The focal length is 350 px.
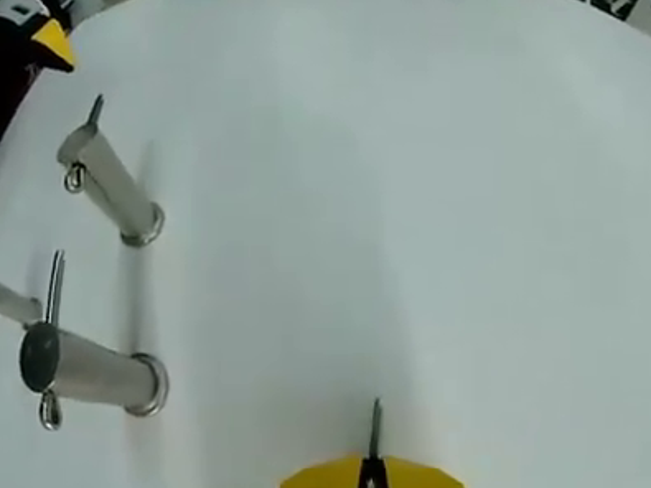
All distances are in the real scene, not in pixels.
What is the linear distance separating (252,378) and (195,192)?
3.82 inches

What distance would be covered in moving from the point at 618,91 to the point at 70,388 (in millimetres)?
460

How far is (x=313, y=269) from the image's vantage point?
0.15 m

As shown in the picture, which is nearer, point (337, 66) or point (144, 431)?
point (144, 431)

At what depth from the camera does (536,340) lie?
5.06 inches

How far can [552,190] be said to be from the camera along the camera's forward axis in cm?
16.9

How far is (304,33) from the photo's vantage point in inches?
9.59

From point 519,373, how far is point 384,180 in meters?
0.11

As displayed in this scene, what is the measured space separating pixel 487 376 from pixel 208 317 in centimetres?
11.8

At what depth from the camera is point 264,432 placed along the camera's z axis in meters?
0.12

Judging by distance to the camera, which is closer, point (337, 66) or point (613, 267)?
point (613, 267)

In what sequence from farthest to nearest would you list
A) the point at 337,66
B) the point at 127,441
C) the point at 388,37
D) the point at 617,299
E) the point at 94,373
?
the point at 388,37 → the point at 337,66 → the point at 617,299 → the point at 127,441 → the point at 94,373

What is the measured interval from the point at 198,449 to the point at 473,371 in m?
0.12

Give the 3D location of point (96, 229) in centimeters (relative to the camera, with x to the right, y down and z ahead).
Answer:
(-12.5, -1.3, 16.1)

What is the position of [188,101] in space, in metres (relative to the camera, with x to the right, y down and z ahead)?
(-0.091, -0.097, 0.206)

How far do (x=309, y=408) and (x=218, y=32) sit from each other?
298 millimetres

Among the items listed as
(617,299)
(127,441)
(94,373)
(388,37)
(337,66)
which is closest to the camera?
(94,373)

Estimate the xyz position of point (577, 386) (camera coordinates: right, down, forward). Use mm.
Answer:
(114, 60, 117)

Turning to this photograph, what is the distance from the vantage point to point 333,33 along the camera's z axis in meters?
0.24

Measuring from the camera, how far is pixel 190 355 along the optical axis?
12.9cm

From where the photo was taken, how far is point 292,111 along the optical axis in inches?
7.64

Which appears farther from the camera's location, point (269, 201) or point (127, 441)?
point (269, 201)

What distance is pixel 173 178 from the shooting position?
0.17 meters
